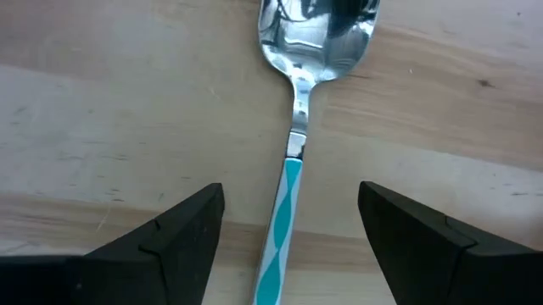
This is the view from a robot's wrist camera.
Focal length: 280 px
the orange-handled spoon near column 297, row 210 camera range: No orange-handled spoon in view
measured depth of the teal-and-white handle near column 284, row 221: 11 cm
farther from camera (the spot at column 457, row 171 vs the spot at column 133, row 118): The spot at column 457, row 171
